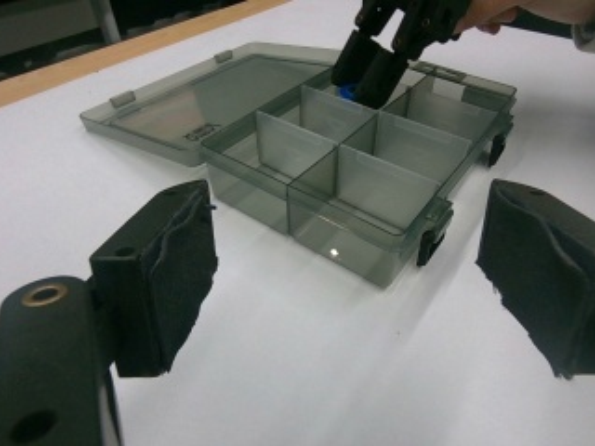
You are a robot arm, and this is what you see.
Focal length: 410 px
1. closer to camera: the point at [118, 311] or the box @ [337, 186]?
Closer: the point at [118, 311]
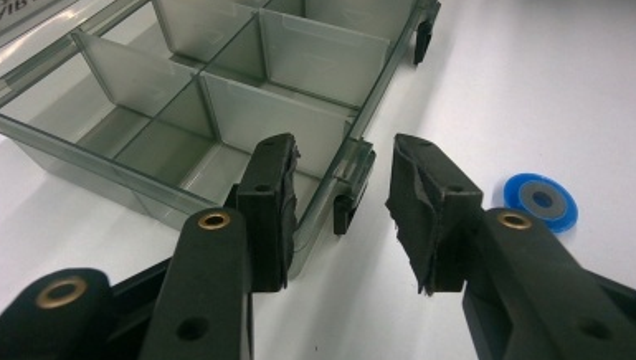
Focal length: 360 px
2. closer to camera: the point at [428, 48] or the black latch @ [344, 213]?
Closer: the black latch @ [344, 213]
